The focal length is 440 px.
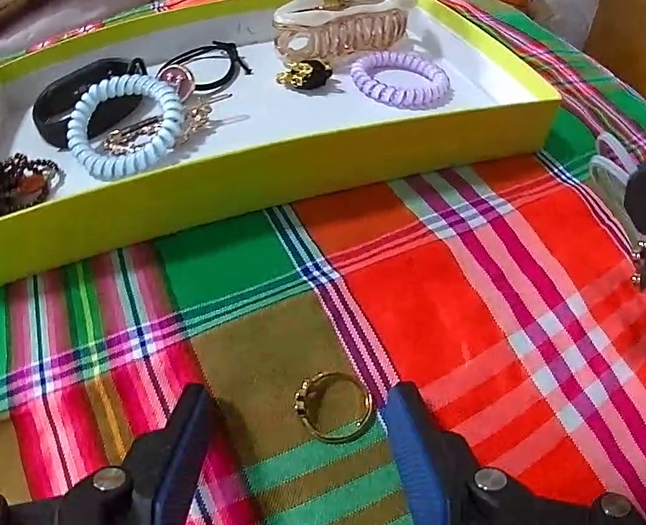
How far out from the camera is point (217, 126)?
0.639ft

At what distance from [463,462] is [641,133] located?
10.50 inches

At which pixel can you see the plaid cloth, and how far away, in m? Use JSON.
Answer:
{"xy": [484, 288], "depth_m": 0.151}

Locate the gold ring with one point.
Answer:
(335, 405)

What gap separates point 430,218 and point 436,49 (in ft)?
0.502

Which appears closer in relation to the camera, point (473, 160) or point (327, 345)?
point (327, 345)

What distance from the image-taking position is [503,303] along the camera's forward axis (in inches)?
5.82

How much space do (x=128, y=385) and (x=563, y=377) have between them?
14.2cm

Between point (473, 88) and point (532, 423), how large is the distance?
18.8 centimetres

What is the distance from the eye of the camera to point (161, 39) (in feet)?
0.749

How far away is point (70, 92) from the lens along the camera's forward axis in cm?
20.2

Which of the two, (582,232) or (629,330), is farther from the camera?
(582,232)

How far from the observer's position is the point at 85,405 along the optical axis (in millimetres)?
116

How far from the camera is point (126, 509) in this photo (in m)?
0.068

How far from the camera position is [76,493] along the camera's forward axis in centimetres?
6.6

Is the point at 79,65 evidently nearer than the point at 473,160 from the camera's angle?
No

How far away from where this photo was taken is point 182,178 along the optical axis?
138mm

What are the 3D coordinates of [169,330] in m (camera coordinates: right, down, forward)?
(-0.049, 0.021, 0.134)

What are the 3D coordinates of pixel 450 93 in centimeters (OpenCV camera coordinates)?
(7.1, -9.3, 22.6)
